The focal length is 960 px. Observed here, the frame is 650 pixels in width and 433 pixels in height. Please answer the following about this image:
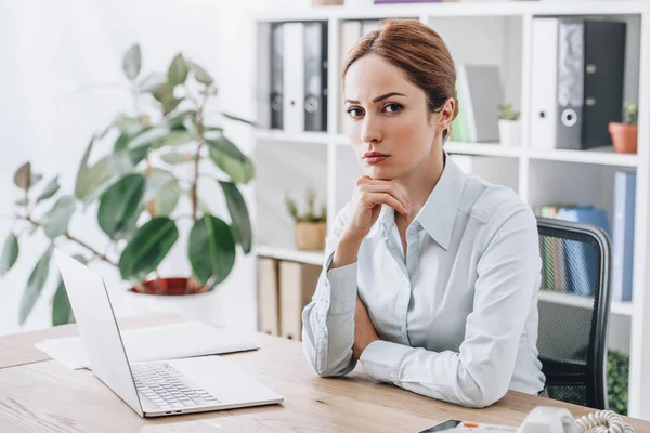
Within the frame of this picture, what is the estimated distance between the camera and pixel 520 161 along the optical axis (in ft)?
9.51

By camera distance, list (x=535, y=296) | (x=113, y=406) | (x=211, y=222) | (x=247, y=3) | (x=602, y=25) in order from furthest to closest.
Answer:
(x=247, y=3), (x=211, y=222), (x=602, y=25), (x=535, y=296), (x=113, y=406)

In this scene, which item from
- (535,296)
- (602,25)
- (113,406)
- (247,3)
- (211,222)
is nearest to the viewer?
(113,406)

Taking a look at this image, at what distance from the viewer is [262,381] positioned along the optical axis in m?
1.65

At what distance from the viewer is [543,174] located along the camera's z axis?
2922 millimetres

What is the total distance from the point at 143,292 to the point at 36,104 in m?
0.75

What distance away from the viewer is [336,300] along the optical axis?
1.75 metres

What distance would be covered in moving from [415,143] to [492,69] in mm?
1484

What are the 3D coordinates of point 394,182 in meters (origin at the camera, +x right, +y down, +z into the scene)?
(0.13, -0.06, 1.81)

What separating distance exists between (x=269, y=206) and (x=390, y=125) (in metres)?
1.92

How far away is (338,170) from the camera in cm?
335

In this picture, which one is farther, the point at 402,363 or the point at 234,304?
the point at 234,304

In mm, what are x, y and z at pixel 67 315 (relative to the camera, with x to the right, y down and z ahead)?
(-827, 319, 3088)

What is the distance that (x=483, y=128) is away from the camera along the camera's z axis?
3061 millimetres

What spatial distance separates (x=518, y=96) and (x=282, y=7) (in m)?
1.10

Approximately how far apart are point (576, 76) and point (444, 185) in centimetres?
110

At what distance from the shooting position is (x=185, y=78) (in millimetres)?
3305

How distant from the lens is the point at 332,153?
10.9ft

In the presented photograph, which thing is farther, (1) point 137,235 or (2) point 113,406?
(1) point 137,235

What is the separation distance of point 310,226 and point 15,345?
5.54ft

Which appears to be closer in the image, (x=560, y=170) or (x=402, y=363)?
(x=402, y=363)

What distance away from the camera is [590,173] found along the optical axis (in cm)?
305

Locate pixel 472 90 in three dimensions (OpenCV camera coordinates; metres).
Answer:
(0.47, -0.40, 3.03)
